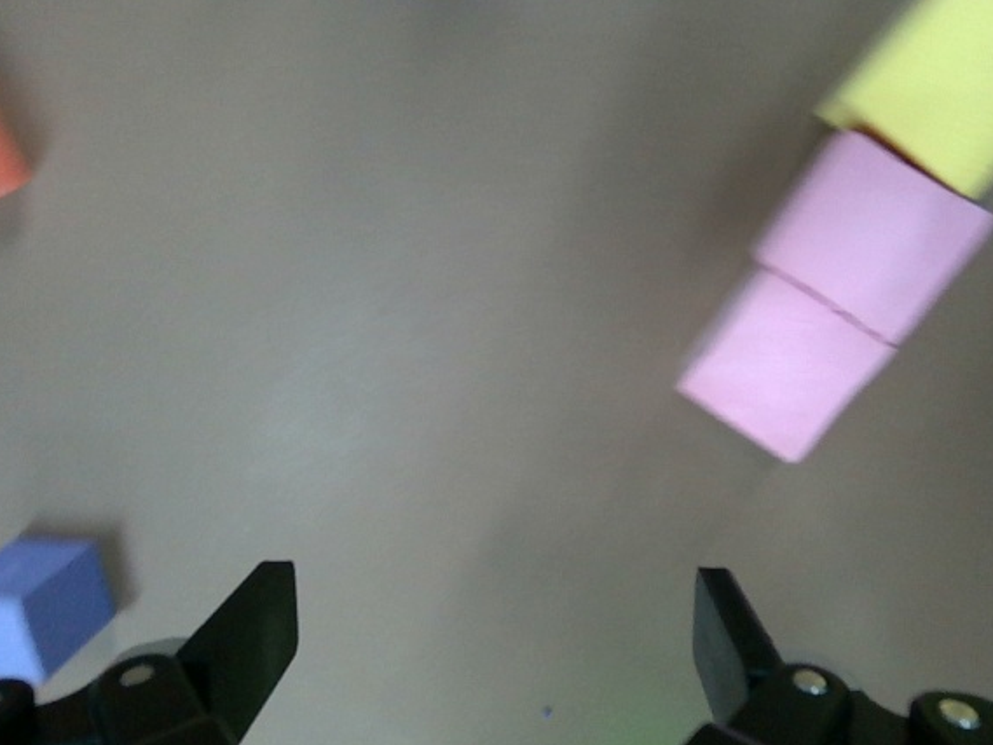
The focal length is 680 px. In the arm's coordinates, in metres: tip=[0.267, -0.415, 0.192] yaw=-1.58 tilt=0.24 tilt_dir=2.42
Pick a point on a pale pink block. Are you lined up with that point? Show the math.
Pale pink block: pixel (869, 232)
Spot straight below the gripper: (579, 364)
Gap right in the picture ~ 0.118 m
Gap up in the picture ~ 0.074 m
Picture right, in the arm's axes = (cos(yaw), sin(yaw)) = (cos(-1.58), sin(-1.58)) = (-0.009, -1.000)
Picture up, in the arm's axes = (-sin(yaw), cos(yaw)) = (1.000, -0.009)
Move = gap right * picture right + gap up * picture up = 0.118 * (-0.009, -1.000) + 0.074 * (1.000, -0.009) = (0.073, -0.119) m
Target = tip + move = (0.267, -0.415) + (0.073, -0.119) = (0.340, -0.534) m
Length of the move = sqrt(0.073**2 + (-0.119)**2) = 0.140 m
Lined up (within 0.02 m)? 0.140 >= 0.02, so no
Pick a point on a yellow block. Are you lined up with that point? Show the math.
Yellow block: pixel (978, 67)
Spot straight below the gripper: (579, 364)
Gap right in the picture ~ 0.149 m
Gap up in the picture ~ 0.132 m
Picture right, in the arm's axes = (cos(yaw), sin(yaw)) = (cos(-1.58), sin(-1.58)) = (-0.009, -1.000)
Picture up, in the arm's axes = (-sin(yaw), cos(yaw)) = (1.000, -0.009)
Move = gap right * picture right + gap up * picture up = 0.149 * (-0.009, -1.000) + 0.132 * (1.000, -0.009) = (0.131, -0.150) m
Target = tip + move = (0.267, -0.415) + (0.131, -0.150) = (0.398, -0.565) m
Length of the move = sqrt(0.131**2 + (-0.150)**2) = 0.199 m
Lined up (within 0.02 m)? 0.199 >= 0.02, so no
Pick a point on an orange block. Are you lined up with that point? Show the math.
Orange block: pixel (0, 168)
Spot straight below the gripper: (579, 364)
Gap right in the picture ~ -0.316 m
Gap up in the picture ~ 0.105 m
Picture right, in the arm's axes = (cos(yaw), sin(yaw)) = (cos(-1.58), sin(-1.58)) = (-0.009, -1.000)
Picture up, in the arm's axes = (-sin(yaw), cos(yaw)) = (1.000, -0.009)
Move = gap right * picture right + gap up * picture up = -0.316 * (-0.009, -1.000) + 0.105 * (1.000, -0.009) = (0.108, 0.315) m
Target = tip + move = (0.267, -0.415) + (0.108, 0.315) = (0.375, -0.100) m
Length of the move = sqrt(0.108**2 + 0.315**2) = 0.333 m
Lined up (within 0.02 m)? 0.333 >= 0.02, so no
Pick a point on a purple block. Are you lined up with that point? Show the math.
Purple block: pixel (42, 599)
Spot straight below the gripper: (579, 364)
Gap right in the picture ~ -0.326 m
Gap up in the picture ~ -0.149 m
Picture right, in the arm's axes = (cos(yaw), sin(yaw)) = (cos(-1.58), sin(-1.58)) = (-0.009, -1.000)
Picture up, in the arm's axes = (-sin(yaw), cos(yaw)) = (1.000, -0.009)
Move = gap right * picture right + gap up * picture up = -0.326 * (-0.009, -1.000) + (-0.149) * (1.000, -0.009) = (-0.146, 0.327) m
Target = tip + move = (0.267, -0.415) + (-0.146, 0.327) = (0.121, -0.088) m
Length of the move = sqrt((-0.146)**2 + 0.327**2) = 0.358 m
Lined up (within 0.02 m)? 0.358 >= 0.02, so no
